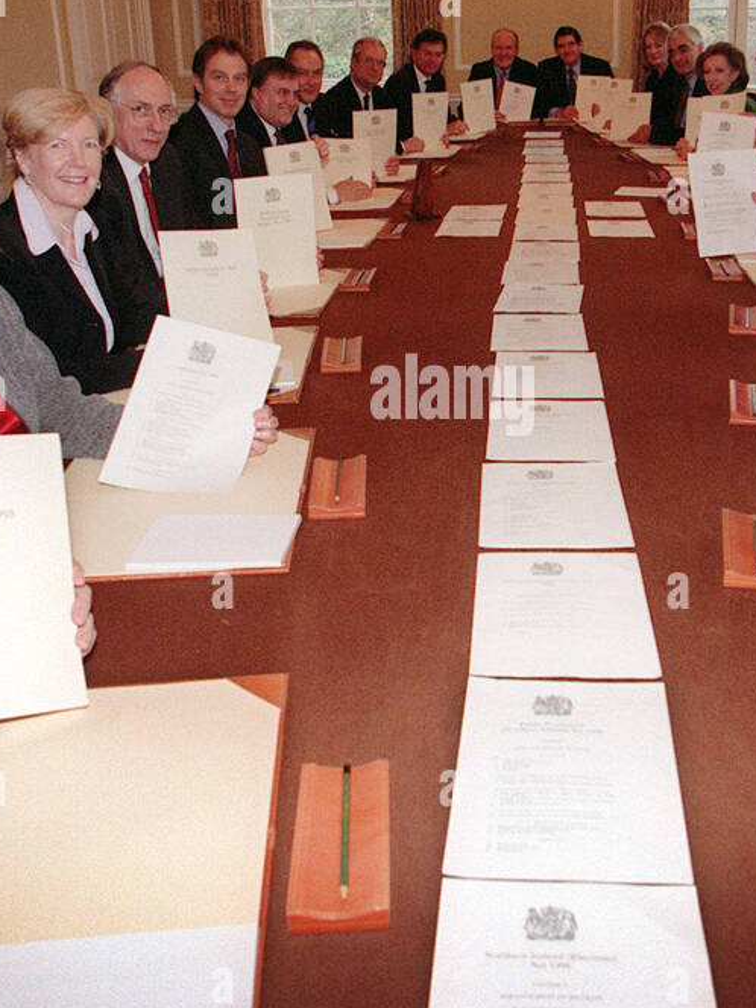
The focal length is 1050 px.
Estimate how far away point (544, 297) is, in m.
2.768
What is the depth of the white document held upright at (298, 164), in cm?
329.7
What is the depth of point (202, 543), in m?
1.503
